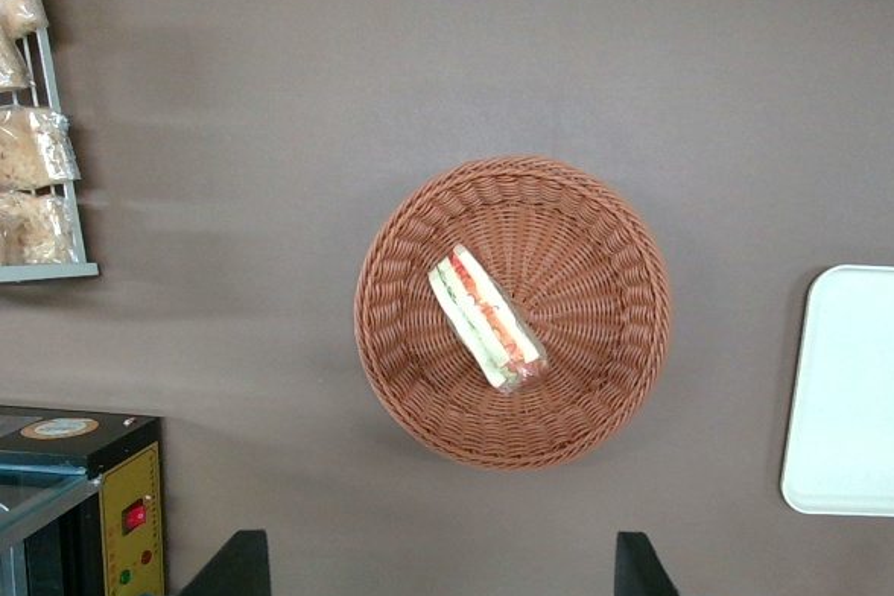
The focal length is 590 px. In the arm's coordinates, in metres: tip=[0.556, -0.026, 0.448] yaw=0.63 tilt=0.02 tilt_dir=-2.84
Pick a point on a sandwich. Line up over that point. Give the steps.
Sandwich: at (487, 320)
Spot straight below the gripper: (481, 351)
Offset right in the picture ~ 0.005 m
Offset up in the picture ~ 0.024 m
Picture right, in the arm's axes = (cos(yaw), sin(yaw)) = (cos(0.63), sin(0.63)) = (0.808, 0.589)
Picture up, in the arm's axes = (-sin(yaw), cos(yaw)) = (-0.589, 0.808)
Move = offset right * picture right + offset up * picture up = 0.005 * (0.808, 0.589) + 0.024 * (-0.589, 0.808) = (-0.010, 0.022) m
Goal = tip + move = (0.556, -0.026) + (-0.010, 0.022) = (0.546, -0.004) m
Distance to move = sqrt((-0.010)**2 + 0.022**2) = 0.024 m
Already lined up (within 0.02 m)? 0.024 >= 0.02, so no
